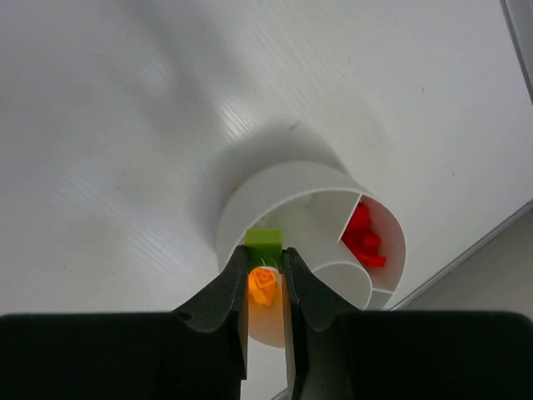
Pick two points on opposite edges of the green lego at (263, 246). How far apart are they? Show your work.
Physical size ≈ 1.6 cm
Edges: (263, 228), (263, 265)
Size in the image = 265 - 228 = 37 px
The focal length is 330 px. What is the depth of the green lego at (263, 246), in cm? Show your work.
Depth = focal length * physical size / size in the image = 330 * 1.6 / 37 = 14.3 cm
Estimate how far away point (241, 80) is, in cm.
26.7
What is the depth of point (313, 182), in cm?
23.1
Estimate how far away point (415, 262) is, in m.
0.40
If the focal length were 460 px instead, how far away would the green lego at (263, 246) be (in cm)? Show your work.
Depth = focal length * physical size / size in the image = 460 * 1.6 / 37 = 19.9 cm
